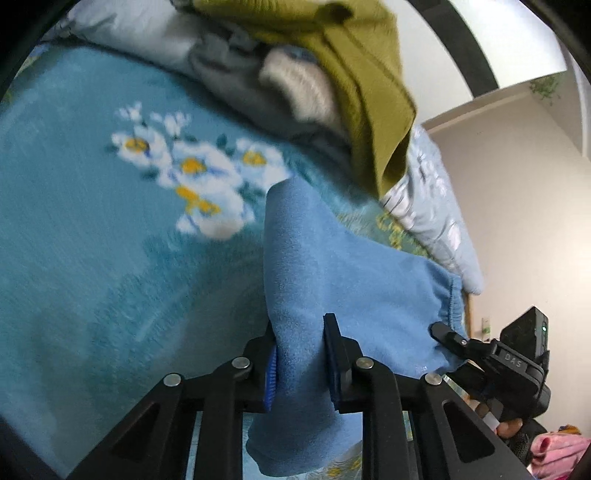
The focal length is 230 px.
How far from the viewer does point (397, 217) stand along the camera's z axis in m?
0.45

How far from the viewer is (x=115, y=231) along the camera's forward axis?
129 millimetres

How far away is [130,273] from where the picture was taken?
0.13 meters

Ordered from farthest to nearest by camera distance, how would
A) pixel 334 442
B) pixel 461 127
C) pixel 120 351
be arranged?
pixel 461 127, pixel 120 351, pixel 334 442

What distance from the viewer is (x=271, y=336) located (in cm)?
10.0

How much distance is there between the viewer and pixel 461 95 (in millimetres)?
1003

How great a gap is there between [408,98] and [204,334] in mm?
362

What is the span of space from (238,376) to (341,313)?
9.8 centimetres

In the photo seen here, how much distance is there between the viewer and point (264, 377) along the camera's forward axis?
0.240 feet

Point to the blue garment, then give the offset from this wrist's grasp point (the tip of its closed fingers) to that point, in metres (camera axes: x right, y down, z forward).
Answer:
[332, 273], offset (0.025, -0.023, 0.031)

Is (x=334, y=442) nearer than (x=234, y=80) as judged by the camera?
Yes

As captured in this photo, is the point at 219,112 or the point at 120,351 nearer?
the point at 120,351

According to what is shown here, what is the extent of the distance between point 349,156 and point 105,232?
0.29m

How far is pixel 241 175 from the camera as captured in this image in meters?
0.22

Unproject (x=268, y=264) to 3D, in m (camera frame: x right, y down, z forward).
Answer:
(-0.015, 0.004, 0.120)

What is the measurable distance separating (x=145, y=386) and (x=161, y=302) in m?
0.07

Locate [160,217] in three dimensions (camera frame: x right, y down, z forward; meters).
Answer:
(-0.108, -0.032, 0.157)

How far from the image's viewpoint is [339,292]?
0.524 ft
